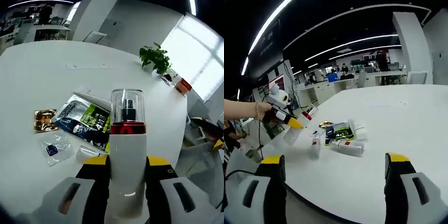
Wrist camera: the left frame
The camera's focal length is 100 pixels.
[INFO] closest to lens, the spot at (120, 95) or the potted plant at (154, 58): the spot at (120, 95)
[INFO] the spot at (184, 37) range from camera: 1396 mm
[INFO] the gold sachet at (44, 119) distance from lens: 203 mm
